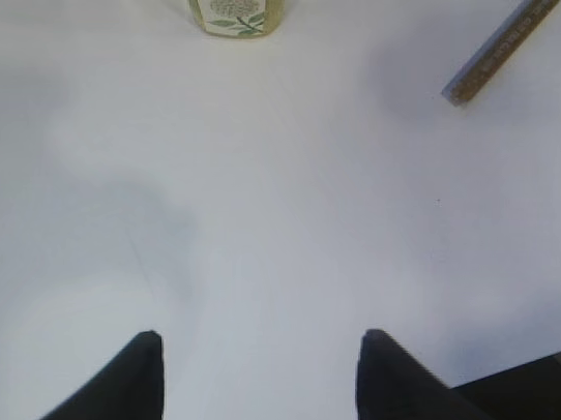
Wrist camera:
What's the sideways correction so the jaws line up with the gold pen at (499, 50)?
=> Right 15.4 centimeters
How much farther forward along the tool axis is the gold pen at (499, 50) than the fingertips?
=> 24.6 centimeters
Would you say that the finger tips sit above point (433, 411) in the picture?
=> Yes
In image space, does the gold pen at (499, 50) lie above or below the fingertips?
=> Above
